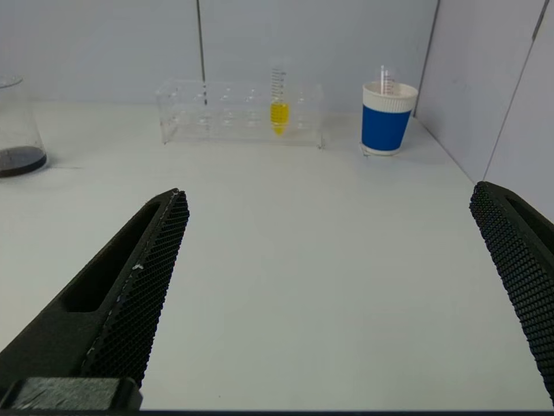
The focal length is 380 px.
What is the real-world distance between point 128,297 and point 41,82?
768 mm

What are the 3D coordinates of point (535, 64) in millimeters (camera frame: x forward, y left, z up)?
(370, -267, 148)

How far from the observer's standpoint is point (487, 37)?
461mm

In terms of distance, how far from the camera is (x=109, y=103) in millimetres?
711

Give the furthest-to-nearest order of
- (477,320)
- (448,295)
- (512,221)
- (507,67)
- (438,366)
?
1. (507,67)
2. (448,295)
3. (477,320)
4. (438,366)
5. (512,221)

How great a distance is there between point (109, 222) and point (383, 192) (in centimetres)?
31.0

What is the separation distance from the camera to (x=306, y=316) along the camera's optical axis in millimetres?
290

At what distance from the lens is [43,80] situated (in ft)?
2.289

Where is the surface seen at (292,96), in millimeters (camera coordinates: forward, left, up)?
(541, -24, 159)

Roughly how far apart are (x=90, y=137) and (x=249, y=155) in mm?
243

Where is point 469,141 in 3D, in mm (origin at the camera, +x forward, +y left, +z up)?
(502, -266, 92)

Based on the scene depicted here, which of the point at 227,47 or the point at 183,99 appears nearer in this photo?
the point at 183,99

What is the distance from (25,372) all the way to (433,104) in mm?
673

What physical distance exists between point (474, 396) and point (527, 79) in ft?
1.077

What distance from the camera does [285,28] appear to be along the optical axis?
64.3 centimetres

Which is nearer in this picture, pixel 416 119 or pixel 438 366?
pixel 438 366

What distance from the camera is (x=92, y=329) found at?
0.244 feet

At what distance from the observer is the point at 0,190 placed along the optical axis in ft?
1.447

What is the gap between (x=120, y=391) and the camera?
0.062m

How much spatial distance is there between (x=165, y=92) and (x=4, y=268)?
0.991ft

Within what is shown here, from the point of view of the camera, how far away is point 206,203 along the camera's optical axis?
0.428 meters

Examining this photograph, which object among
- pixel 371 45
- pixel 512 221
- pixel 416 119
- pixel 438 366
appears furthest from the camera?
pixel 416 119

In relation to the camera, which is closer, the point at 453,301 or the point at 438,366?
the point at 438,366
